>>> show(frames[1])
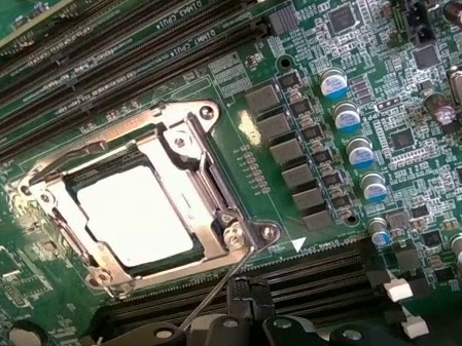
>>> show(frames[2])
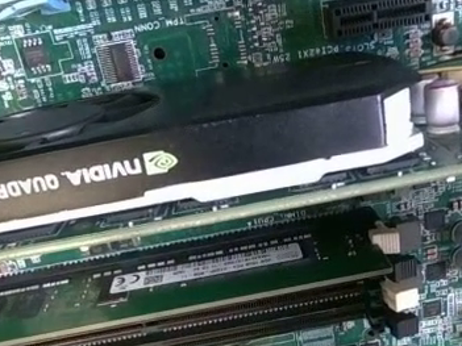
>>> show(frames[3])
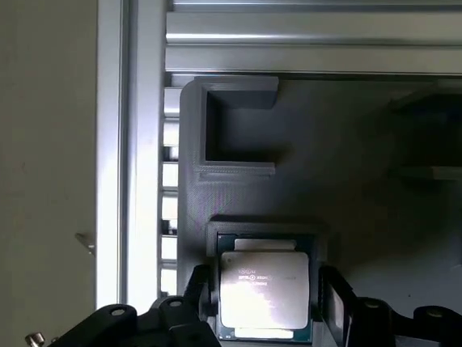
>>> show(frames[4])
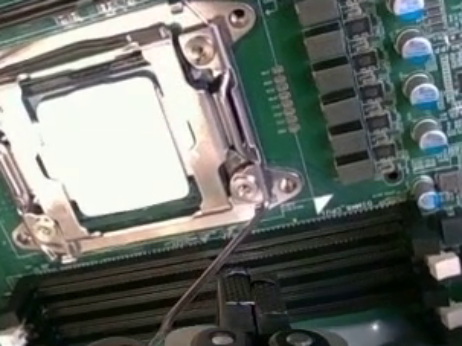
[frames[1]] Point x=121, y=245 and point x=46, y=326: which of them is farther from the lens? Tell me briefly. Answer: Probably point x=46, y=326.
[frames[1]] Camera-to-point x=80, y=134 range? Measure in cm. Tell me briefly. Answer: Around 16.0 cm.
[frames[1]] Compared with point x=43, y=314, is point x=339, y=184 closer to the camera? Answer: yes
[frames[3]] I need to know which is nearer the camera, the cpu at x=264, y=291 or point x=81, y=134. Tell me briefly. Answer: the cpu at x=264, y=291
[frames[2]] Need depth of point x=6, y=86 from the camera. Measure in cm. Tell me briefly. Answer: 14.1 cm or so.
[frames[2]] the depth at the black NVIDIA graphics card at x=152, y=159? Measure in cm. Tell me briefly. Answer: Roughly 7.6 cm from the viewpoint.
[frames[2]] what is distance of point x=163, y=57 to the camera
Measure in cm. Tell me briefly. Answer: Around 14.1 cm.
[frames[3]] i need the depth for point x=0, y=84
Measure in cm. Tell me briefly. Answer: I'd estimate 100.6 cm.
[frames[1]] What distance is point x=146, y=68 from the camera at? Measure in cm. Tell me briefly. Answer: I'd say 14.3 cm.
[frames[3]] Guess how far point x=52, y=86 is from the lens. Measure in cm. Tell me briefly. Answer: Roughly 99.3 cm from the viewpoint.
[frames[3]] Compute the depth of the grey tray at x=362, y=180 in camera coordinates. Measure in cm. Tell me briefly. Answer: That's 15.7 cm.
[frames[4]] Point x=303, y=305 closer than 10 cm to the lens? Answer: no
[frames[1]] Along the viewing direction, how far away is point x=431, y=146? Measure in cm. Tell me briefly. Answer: It's about 14.1 cm away.
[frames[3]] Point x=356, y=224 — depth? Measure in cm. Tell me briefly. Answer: Maybe 15.8 cm.
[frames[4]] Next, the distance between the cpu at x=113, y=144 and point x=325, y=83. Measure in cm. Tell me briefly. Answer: Somewhere around 6.6 cm.
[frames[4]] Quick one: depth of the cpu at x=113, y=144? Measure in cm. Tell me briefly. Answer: Somewhere near 18.1 cm.
